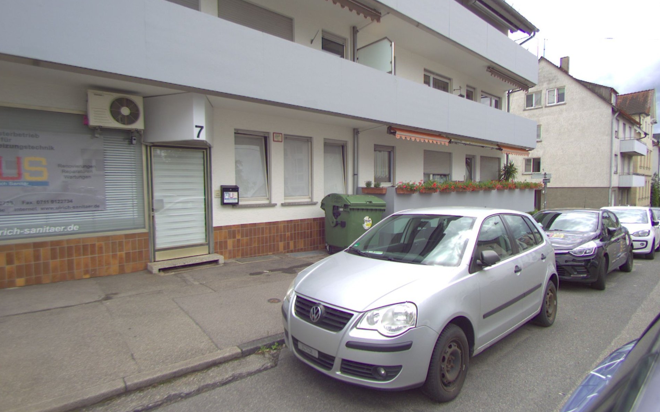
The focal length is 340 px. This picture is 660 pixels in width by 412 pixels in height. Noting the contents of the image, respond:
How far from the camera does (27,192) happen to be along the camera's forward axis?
5135mm

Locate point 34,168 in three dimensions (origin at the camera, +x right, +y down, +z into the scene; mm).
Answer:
(-4505, -562, 5179)

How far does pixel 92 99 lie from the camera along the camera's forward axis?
525 cm

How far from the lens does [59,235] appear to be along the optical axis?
17.7 ft

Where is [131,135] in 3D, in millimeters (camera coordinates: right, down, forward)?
(-3423, -1179, 5880)

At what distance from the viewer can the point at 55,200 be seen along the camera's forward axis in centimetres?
537

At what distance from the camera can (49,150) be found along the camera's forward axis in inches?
209

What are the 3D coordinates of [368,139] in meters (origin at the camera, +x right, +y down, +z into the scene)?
(1.14, -1.89, 10.06)

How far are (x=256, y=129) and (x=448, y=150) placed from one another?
824 cm

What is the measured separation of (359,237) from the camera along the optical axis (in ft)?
13.6

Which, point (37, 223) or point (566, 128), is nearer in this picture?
point (37, 223)

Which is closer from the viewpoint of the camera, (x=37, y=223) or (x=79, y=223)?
(x=37, y=223)

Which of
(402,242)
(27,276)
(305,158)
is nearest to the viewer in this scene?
(402,242)

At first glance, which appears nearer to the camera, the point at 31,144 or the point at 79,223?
the point at 31,144

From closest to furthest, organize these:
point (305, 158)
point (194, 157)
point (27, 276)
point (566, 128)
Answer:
point (27, 276) → point (194, 157) → point (305, 158) → point (566, 128)

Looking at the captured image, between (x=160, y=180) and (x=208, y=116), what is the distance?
1482 mm

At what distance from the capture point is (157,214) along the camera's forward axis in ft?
21.1

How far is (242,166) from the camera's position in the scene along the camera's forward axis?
7.66 meters

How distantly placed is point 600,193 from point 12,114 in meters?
32.5

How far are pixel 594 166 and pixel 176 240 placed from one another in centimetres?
3016

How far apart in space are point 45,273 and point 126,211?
4.72 feet

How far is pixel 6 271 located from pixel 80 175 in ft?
5.39

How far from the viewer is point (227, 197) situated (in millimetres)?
7119
